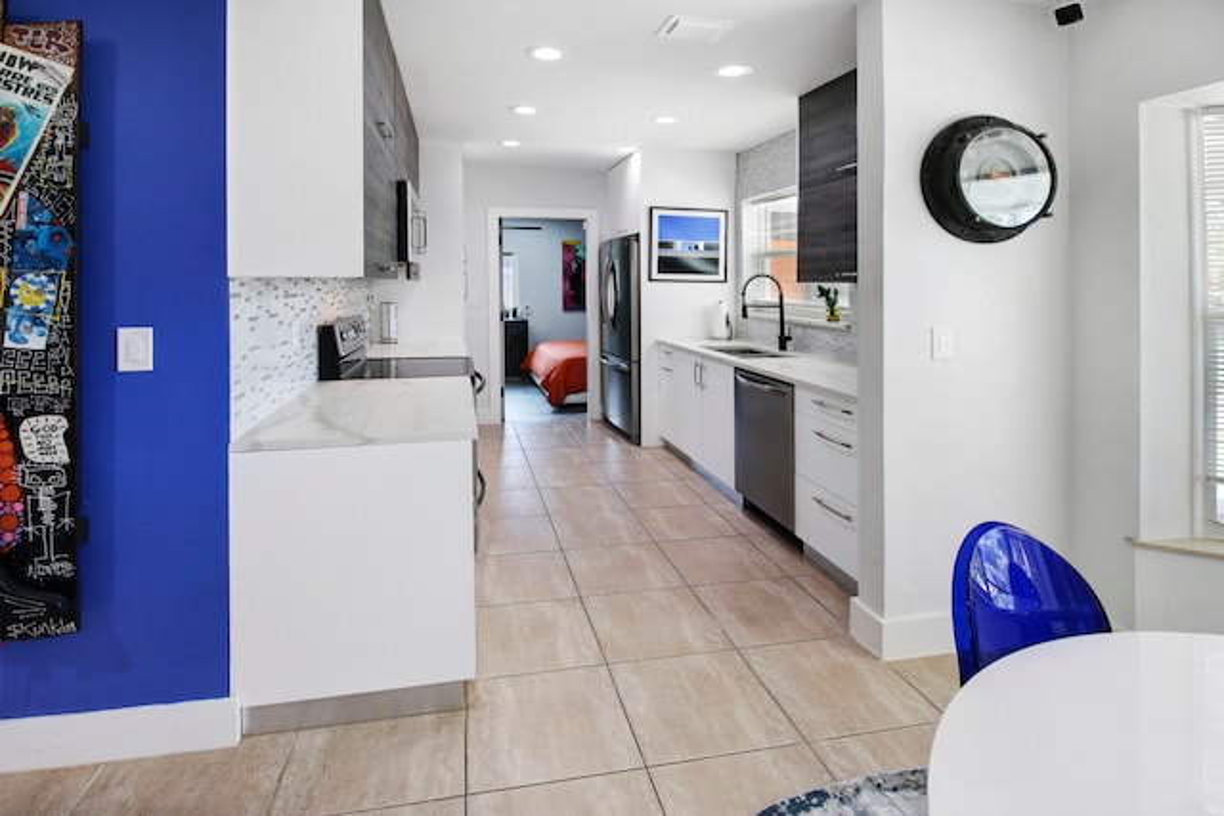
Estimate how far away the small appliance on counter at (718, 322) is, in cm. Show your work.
Edges: (719, 300), (720, 340)
Actual span ≈ 30.8 cm
Span in the image = √((720 - 719)² + (340 - 300)²) = 40 px
Focal length ≈ 810 px
Distance from the camera = focal length × actual span / span in the image = 810 × 30.8 / 40 = 623.7 cm
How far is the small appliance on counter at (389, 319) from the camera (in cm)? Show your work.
Edges: (388, 300), (388, 343)
Actual span ≈ 29.8 cm
Span in the image = 343 - 300 = 43 px
Distance from the camera = focal length × actual span / span in the image = 810 × 29.8 / 43 = 561.3 cm
